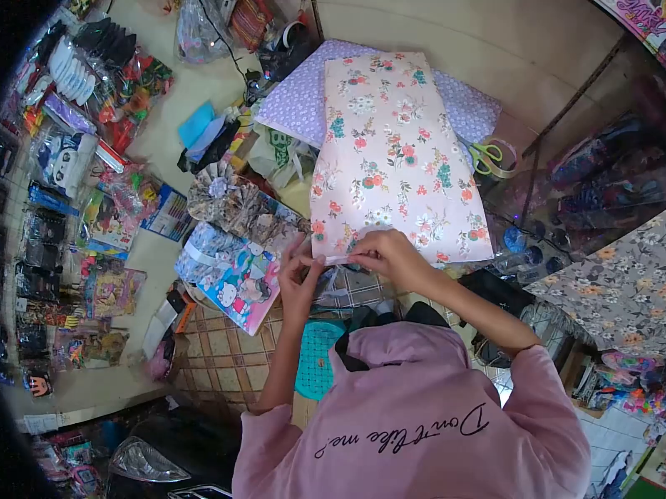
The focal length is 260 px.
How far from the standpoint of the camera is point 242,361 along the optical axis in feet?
4.745

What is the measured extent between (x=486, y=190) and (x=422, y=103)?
0.437 metres

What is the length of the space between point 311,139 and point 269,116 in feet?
0.458

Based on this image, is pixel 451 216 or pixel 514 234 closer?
pixel 451 216

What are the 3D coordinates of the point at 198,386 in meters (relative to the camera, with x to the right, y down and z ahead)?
(-0.993, 0.959, 1.443)

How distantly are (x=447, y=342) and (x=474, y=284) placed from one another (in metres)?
0.999

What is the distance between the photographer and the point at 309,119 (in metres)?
0.504

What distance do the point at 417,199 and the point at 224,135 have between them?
102.3 cm

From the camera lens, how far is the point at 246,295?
0.910m

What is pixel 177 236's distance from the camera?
1.397 meters

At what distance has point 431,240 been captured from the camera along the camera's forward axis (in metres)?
0.395

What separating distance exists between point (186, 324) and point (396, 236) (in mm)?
1688

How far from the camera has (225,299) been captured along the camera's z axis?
38.70 inches

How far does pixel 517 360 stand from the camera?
285 mm

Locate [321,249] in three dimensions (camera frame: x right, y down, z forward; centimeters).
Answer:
(-1.8, 0.0, 41.5)

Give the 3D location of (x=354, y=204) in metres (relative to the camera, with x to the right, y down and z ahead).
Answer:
(0.033, -0.071, 0.401)

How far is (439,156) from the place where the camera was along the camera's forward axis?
37.4 cm

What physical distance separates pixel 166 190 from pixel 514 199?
1.491 metres

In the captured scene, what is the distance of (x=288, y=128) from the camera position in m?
0.522
